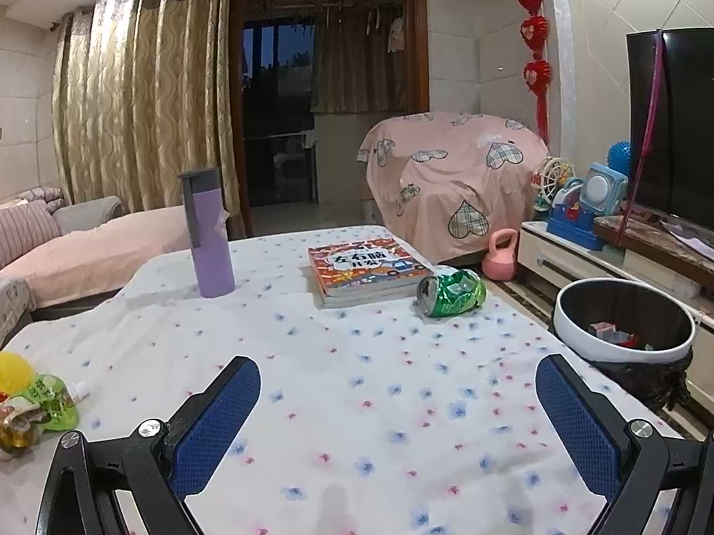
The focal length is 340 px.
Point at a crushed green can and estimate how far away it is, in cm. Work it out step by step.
Pixel: (452, 291)
Edges: (416, 302), (484, 286)
Apparent size = √((484 - 416)² + (302 - 286)²) = 70 px
True size ≈ 9.2 cm
Depth = focal length × true size / apparent size = 340 × 9.2 / 70 = 44.7 cm
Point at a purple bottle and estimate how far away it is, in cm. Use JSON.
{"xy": [206, 232], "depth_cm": 43.1}
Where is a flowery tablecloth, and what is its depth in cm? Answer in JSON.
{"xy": [356, 394], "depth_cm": 29.1}
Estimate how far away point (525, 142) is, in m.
1.61
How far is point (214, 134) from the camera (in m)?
1.90
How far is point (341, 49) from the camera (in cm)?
311.1
